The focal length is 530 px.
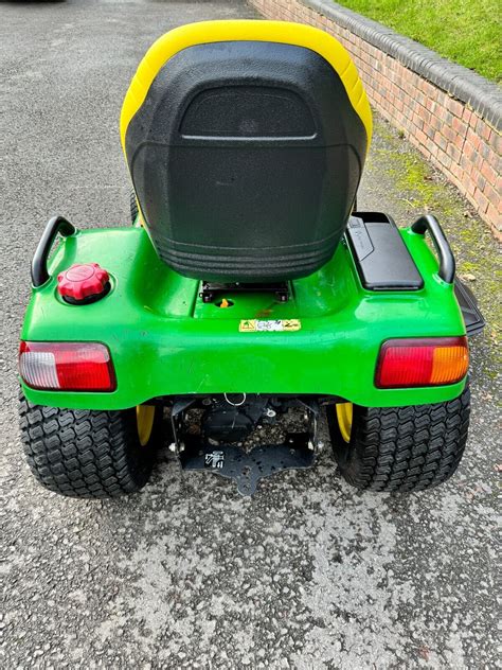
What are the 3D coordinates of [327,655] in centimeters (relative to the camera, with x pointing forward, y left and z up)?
(147, -21, -89)

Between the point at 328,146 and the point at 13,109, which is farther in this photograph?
the point at 13,109

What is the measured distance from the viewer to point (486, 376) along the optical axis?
2361 millimetres

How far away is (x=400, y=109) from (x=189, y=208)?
410 cm

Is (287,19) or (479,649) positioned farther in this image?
(287,19)

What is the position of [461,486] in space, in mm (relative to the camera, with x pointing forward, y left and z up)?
(1924, -760, -545)

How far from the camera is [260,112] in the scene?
106cm

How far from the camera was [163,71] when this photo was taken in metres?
1.06

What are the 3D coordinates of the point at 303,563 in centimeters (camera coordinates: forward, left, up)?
(169, -17, -73)

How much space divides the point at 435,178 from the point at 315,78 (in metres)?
3.31

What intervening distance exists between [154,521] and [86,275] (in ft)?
2.89

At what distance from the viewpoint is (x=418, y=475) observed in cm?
169

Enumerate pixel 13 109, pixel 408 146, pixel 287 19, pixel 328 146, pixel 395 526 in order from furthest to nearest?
pixel 287 19 > pixel 13 109 > pixel 408 146 > pixel 395 526 > pixel 328 146

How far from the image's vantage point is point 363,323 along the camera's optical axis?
4.55 feet

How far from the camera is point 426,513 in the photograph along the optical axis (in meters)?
1.83

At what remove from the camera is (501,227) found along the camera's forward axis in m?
3.26

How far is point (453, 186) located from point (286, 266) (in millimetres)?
3067

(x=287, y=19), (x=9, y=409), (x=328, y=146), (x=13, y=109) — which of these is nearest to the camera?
(x=328, y=146)

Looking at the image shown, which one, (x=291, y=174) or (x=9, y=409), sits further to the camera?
(x=9, y=409)

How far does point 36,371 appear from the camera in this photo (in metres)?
1.43

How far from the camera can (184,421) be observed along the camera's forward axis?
206cm

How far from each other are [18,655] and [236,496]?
0.79 metres

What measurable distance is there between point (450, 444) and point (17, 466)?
153 centimetres
